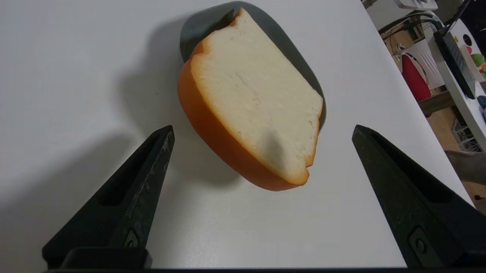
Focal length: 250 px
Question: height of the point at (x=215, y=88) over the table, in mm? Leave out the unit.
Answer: 49

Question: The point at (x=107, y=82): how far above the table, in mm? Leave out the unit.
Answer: 0

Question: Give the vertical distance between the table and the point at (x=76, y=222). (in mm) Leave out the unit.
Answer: 56

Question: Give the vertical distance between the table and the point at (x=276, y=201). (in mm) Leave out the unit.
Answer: 0

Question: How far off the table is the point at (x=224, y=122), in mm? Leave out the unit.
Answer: 51

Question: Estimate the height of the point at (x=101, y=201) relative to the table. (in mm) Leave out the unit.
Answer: 53

